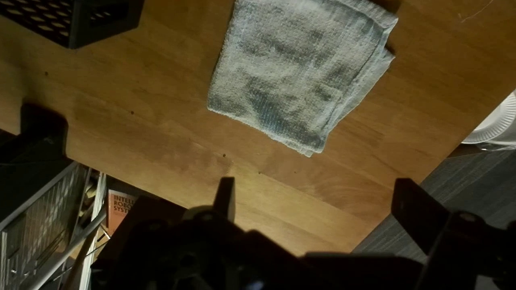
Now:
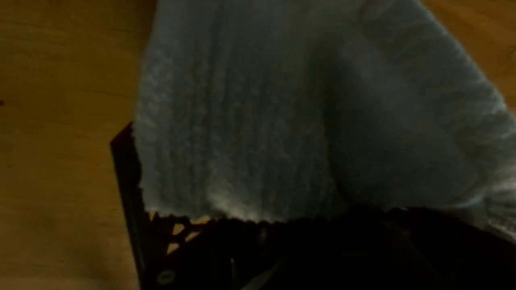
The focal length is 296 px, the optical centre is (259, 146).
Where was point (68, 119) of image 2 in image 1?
out of view
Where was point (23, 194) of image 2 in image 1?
out of view
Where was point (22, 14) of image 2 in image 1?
out of view
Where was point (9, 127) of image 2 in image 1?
out of view
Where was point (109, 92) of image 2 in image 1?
out of view
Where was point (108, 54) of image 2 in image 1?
out of view
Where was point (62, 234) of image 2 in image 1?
out of view
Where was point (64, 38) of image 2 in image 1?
out of view
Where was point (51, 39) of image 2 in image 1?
out of view
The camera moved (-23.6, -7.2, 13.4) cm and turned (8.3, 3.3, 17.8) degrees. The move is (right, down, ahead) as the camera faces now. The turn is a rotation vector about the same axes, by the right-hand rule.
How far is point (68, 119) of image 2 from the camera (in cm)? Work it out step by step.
In image 1: out of view, so can't triangulate
Estimated depth ≈ 23.5 cm
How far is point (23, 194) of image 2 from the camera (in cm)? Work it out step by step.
In image 1: out of view, so can't triangulate
Estimated depth ≈ 25.8 cm
